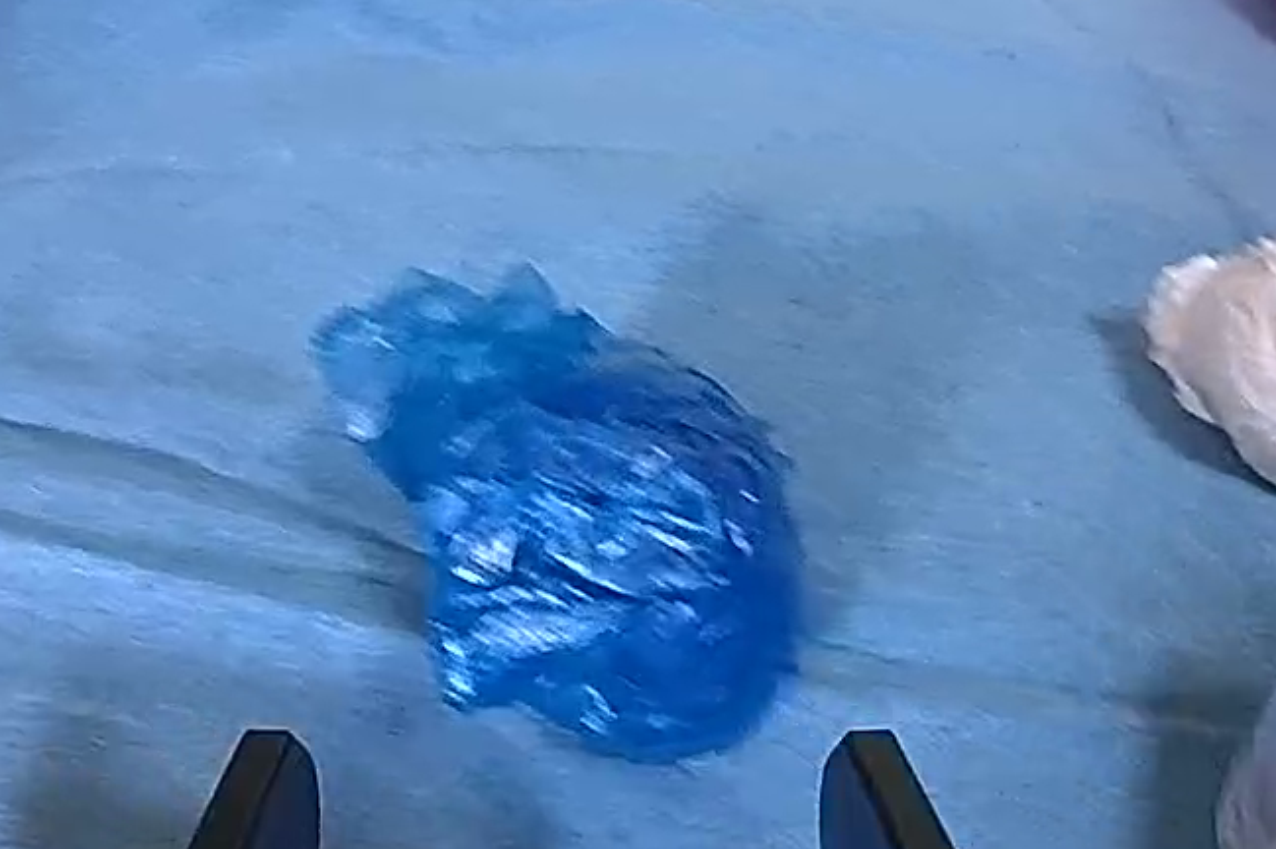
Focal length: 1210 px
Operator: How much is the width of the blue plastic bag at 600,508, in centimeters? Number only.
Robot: 6.4
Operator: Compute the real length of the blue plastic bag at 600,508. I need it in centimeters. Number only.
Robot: 9.5
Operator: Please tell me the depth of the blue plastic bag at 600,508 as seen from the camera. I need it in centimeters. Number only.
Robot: 19.3
